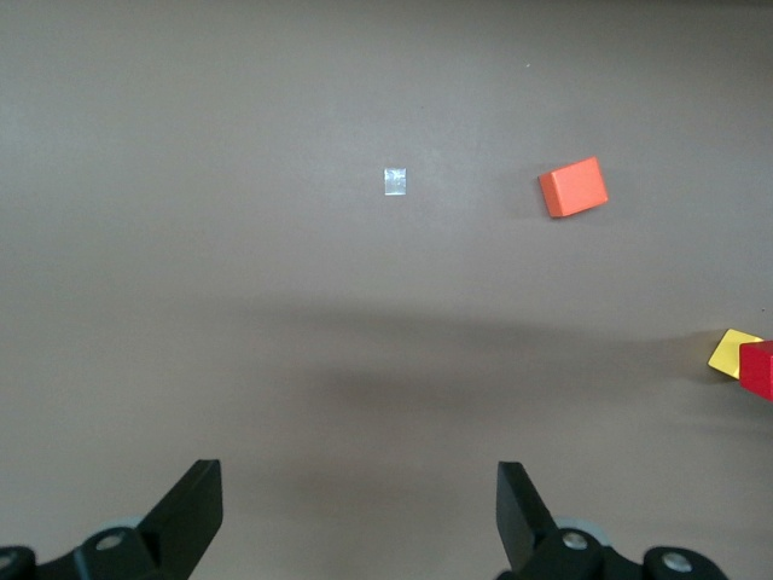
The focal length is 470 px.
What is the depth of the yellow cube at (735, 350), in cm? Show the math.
Physical size ≈ 4.8 cm
Edges: (723, 371), (745, 334)
Size in the image = √((745 − 723)² + (371 − 334)²) = 43 px
Depth = focal length × physical size / size in the image = 470 × 4.8 / 43 = 52.5 cm
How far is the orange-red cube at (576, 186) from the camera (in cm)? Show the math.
Physical size ≈ 5.9 cm
Edges: (545, 197), (601, 179)
Size in the image = √((601 − 545)² + (197 − 179)²) = 59 px
Depth = focal length × physical size / size in the image = 470 × 5.9 / 59 = 47.0 cm
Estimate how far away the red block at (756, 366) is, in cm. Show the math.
Physical size ≈ 5.2 cm
Edges: (756, 342), (756, 393)
Size in the image = 393 − 342 = 51 px
Depth = focal length × physical size / size in the image = 470 × 5.2 / 51 = 47.9 cm
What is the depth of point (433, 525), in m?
0.60
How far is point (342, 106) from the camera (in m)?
0.53
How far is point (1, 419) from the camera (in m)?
0.61
